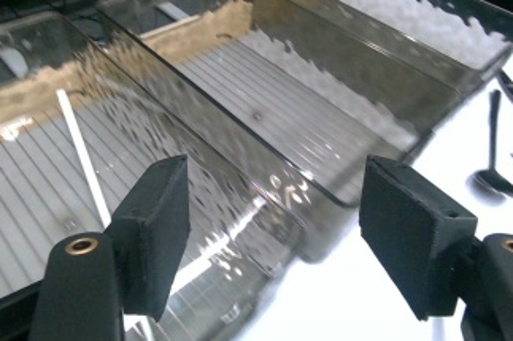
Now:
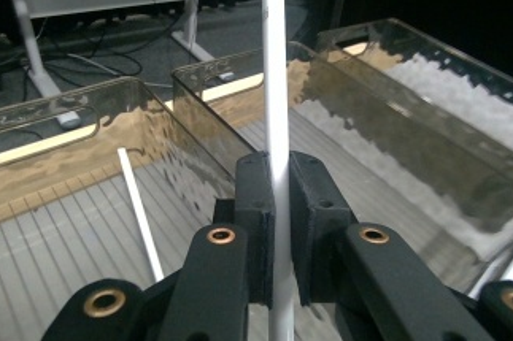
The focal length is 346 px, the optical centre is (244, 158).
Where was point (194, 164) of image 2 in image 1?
[125, 93]
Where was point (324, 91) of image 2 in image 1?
[265, 17]
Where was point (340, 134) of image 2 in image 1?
[283, 59]
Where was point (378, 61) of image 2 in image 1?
out of view
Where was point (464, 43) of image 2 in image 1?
out of view
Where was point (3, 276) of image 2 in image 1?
out of view
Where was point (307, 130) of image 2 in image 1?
[252, 59]
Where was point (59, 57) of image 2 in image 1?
hidden
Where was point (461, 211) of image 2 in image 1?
[394, 117]
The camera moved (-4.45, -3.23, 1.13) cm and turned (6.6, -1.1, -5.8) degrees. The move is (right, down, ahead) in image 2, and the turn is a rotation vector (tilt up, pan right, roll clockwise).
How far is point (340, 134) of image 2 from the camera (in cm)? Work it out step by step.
In image 1: (283, 59)
Lens distortion: small
Without the rotation = (283, 59) rotated by (-6.6, 1.1, 5.8) degrees = (296, 105)
Parallax in x = 296 - 340 = -44 px
Pixels from centre = 296 - 244 = 52 px
Depth = (focal length · move right - pixels from centre · move ahead) / parallax = (346 · (-4.45) - 52 · 1.13) / (-44) = (-1539.7 - 58.76) / (-44) = -1598.46 / (-44) = 36.3 cm
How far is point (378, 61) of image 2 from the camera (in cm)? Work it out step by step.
In image 1: out of view, so can't triangulate
Depth by eye ≈ 49.7 cm
